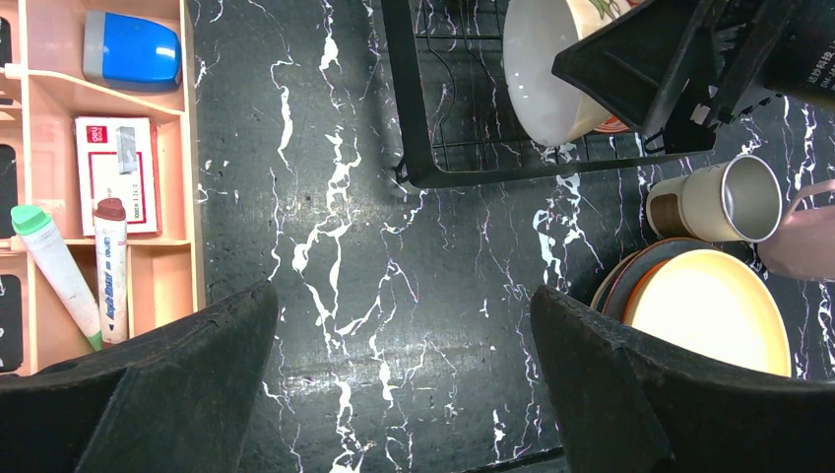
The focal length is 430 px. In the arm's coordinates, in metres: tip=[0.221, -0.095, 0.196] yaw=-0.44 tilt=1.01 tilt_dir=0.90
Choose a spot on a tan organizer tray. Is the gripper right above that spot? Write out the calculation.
Tan organizer tray: pixel (44, 84)
Going straight down, the gripper lands at: (321, 285)
Offset right in the picture ≈ -0.148 m
Offset up in the picture ≈ 0.097 m
Picture right, in the arm's axes = (cos(yaw), sin(yaw)) = (cos(-0.44), sin(-0.44)) = (0.905, -0.426)
Picture up, in the arm's axes = (-sin(yaw), cos(yaw)) = (0.426, 0.905)
Move = offset right * picture right + offset up * picture up = -0.148 * (0.905, -0.426) + 0.097 * (0.426, 0.905) = (-0.093, 0.151) m
Goal = tip + move = (0.221, -0.095) + (-0.093, 0.151) = (0.128, 0.056) m
Length of the move = sqrt((-0.093)^2 + 0.151^2) = 0.177 m
Lined up (within 0.02 m)? 0.177 >= 0.02, so no
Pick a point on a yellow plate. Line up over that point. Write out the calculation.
Yellow plate: pixel (705, 307)
Going straight down, the gripper lands at: (321, 285)
Offset right in the picture ≈ 0.350 m
Offset up in the picture ≈ -0.022 m
Picture right, in the arm's axes = (cos(yaw), sin(yaw)) = (cos(-0.44), sin(-0.44)) = (0.905, -0.426)
Picture up, in the arm's axes = (-sin(yaw), cos(yaw)) = (0.426, 0.905)
Move = offset right * picture right + offset up * picture up = 0.350 * (0.905, -0.426) + (-0.022) * (0.426, 0.905) = (0.307, -0.169) m
Goal = tip + move = (0.221, -0.095) + (0.307, -0.169) = (0.528, -0.264) m
Length of the move = sqrt(0.307^2 + (-0.169)^2) = 0.350 m
Lined up before moving (within 0.02 m)? 0.350 >= 0.02, so no
